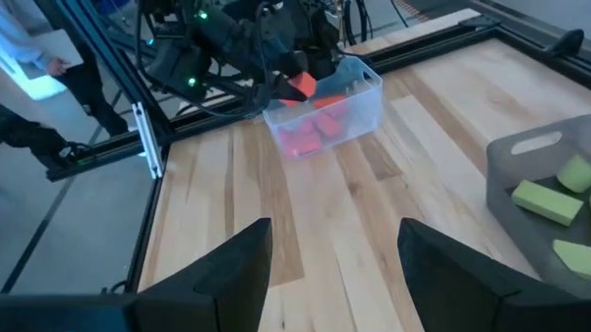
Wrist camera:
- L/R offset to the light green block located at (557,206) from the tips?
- My estimate is 26.4 cm to the right.
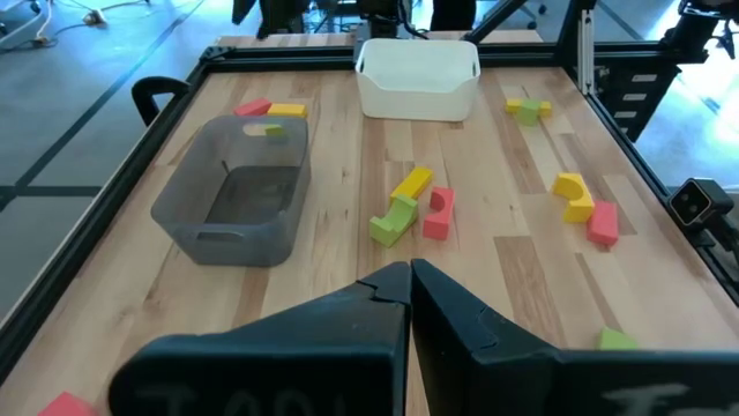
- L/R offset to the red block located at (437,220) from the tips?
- My estimate is 6.3 cm to the right.
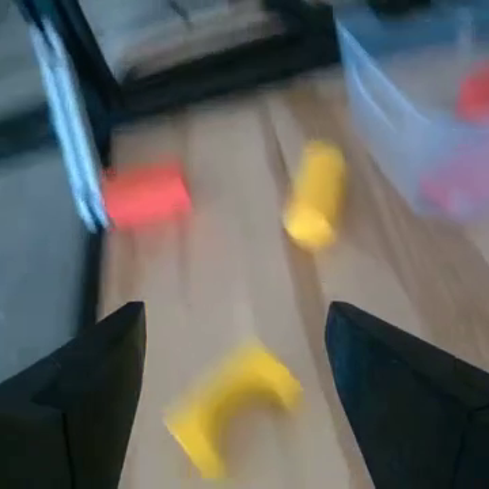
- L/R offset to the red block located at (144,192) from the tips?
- My estimate is 4.9 cm to the left.
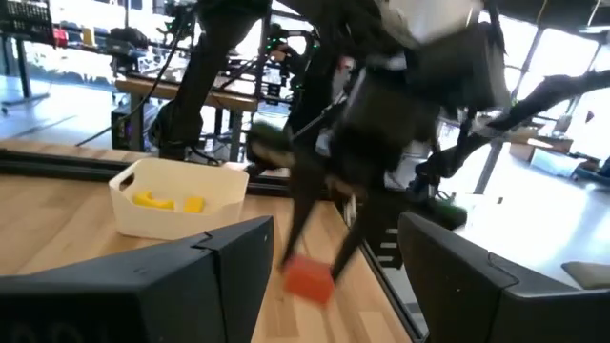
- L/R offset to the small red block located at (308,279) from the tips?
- My estimate is 1.0 cm to the left.
